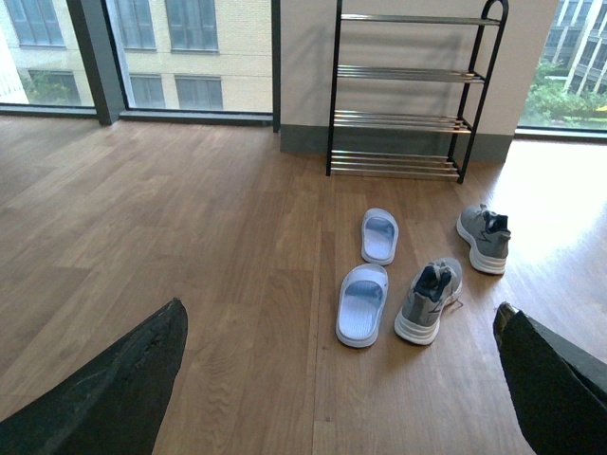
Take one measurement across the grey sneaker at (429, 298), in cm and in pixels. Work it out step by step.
Actual span ~ 7.3 cm
Edges: (410, 289), (444, 306)
Apparent span = sqrt((444 - 410)**2 + (306 - 289)**2) = 38 px
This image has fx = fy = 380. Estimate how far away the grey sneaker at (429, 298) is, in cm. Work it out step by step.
Depth = focal length * actual span / apparent span = 380 * 7.3 / 38 = 73.0 cm
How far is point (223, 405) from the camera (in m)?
0.63
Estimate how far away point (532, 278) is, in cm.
92.6
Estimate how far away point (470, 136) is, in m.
1.44
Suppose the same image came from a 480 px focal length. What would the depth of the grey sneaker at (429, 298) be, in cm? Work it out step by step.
Depth = focal length * actual span / apparent span = 480 * 7.3 / 38 = 92.2 cm
